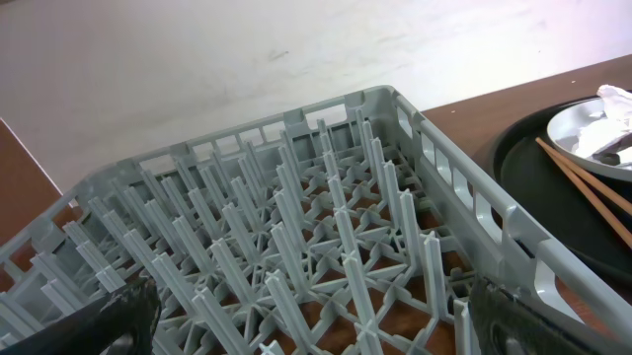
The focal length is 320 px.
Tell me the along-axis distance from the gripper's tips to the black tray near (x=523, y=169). 0.273 m.
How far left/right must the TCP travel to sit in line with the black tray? Right: 0.246 m.
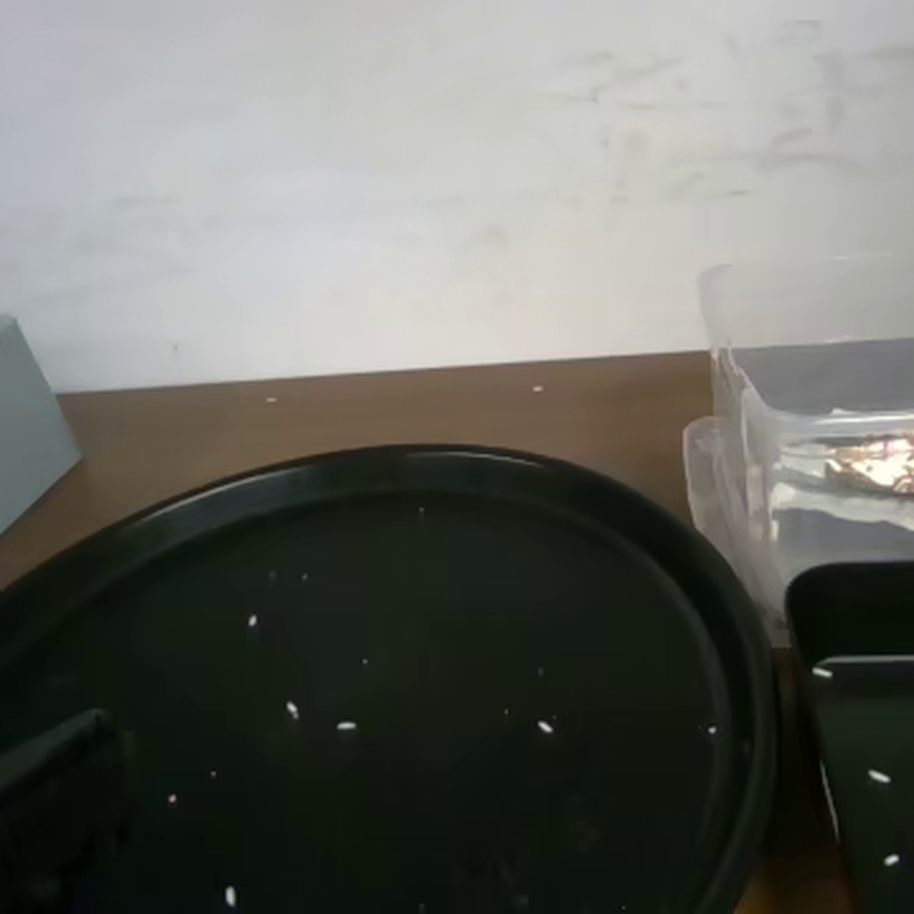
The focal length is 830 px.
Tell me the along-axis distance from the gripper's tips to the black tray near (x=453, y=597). 0.248 m.
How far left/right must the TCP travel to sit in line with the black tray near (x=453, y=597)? Left: 0.033 m.
